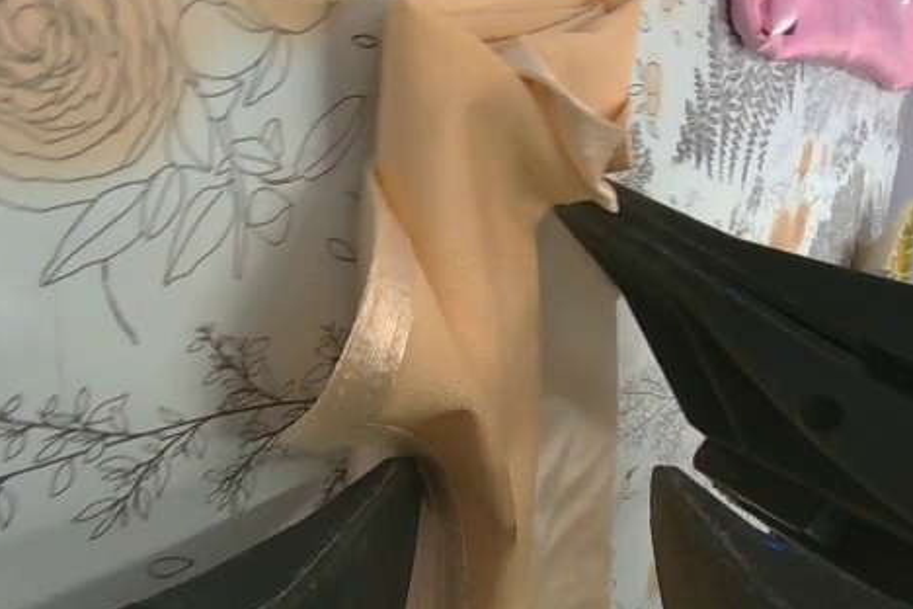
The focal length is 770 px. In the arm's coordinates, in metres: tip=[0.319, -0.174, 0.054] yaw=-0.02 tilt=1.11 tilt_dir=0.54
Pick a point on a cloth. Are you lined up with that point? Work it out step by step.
Cloth: at (873, 6)
Where the gripper would land if lowered vertically: (470, 460)
Error right in the image ≈ 0.369 m
Error up in the image ≈ 0.109 m
Image right, in the arm's axes = (cos(yaw), sin(yaw)) = (cos(-0.02), sin(-0.02)) = (1.000, -0.020)
Image up, in the arm's axes = (-sin(yaw), cos(yaw)) = (0.020, 1.000)
Move = error right · image right + error up · image up = 0.369 · (1.000, -0.020) + 0.109 · (0.020, 1.000) = (0.371, 0.102) m
Goal = tip + move = (0.319, -0.174) + (0.371, 0.102) = (0.690, -0.072) m
Distance to move = √(0.371² + 0.102²) = 0.385 m
Lined up (within 0.02 m)? 0.385 ≥ 0.02, so no
